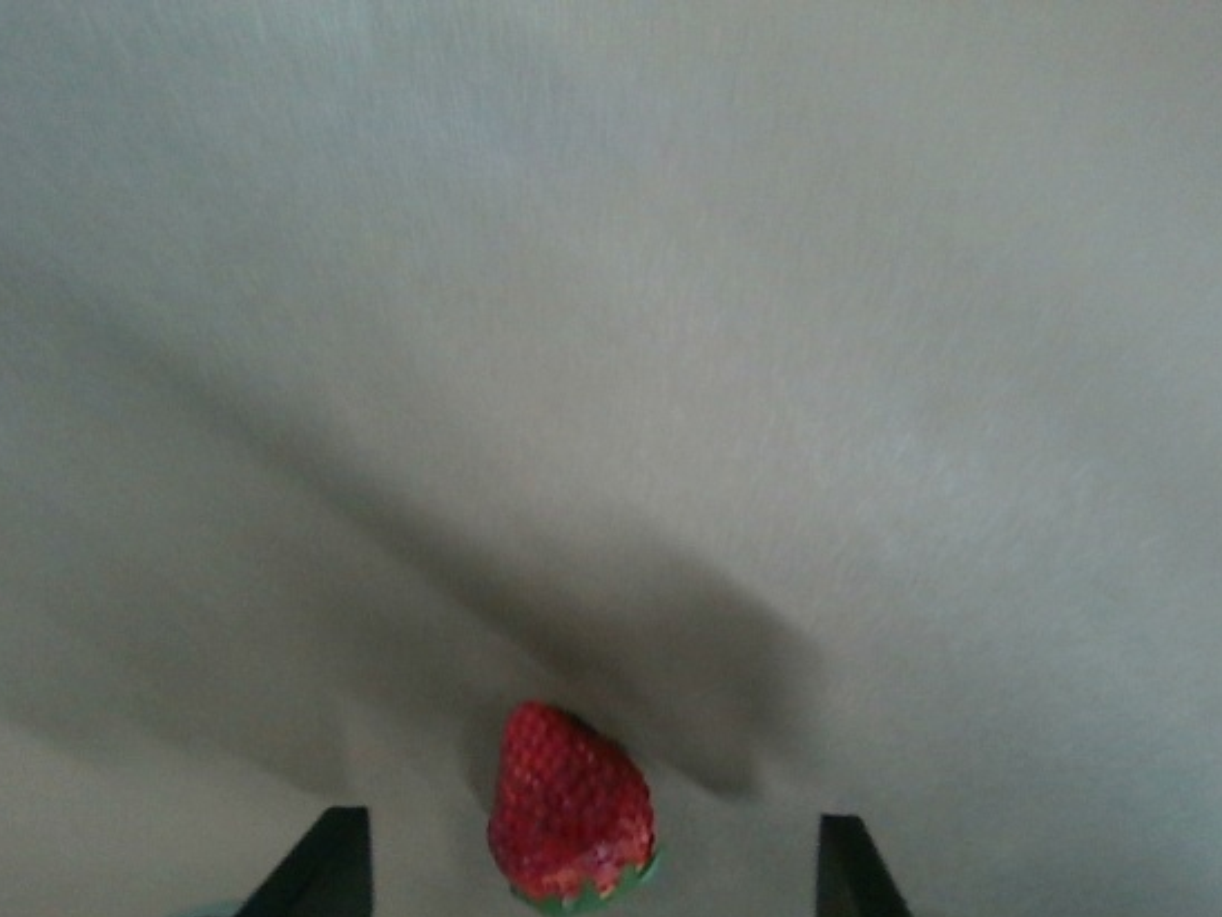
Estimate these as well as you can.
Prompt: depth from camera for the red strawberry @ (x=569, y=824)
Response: It's roughly 15.4 cm from the lens.

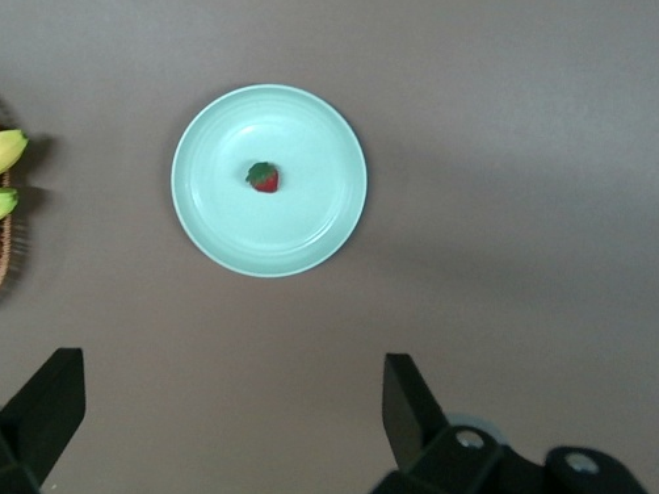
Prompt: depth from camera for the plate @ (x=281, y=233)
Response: It's roughly 54.4 cm from the lens.

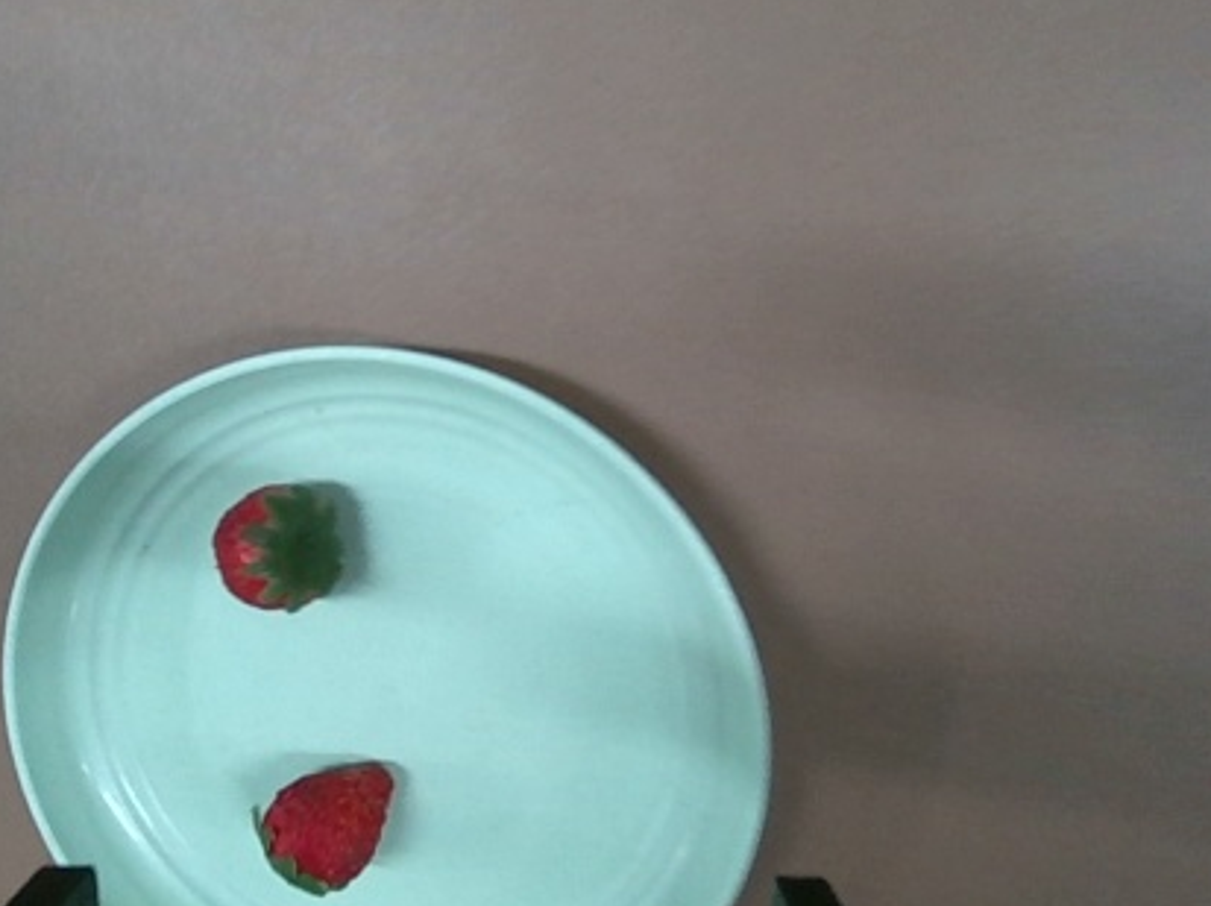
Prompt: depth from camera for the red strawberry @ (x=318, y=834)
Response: It's roughly 28.9 cm from the lens.

